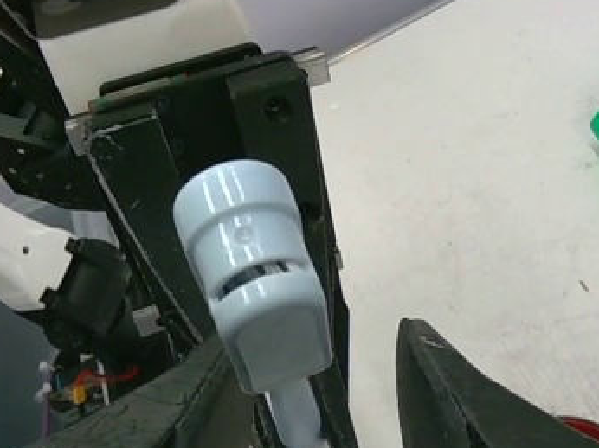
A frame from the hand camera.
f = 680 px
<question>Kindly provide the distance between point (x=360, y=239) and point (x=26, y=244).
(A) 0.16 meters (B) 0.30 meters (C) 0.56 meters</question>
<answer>(B) 0.30 meters</answer>
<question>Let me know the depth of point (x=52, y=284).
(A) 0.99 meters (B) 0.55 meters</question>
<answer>(B) 0.55 meters</answer>
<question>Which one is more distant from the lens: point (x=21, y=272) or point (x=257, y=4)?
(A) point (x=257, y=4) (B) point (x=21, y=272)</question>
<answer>(A) point (x=257, y=4)</answer>
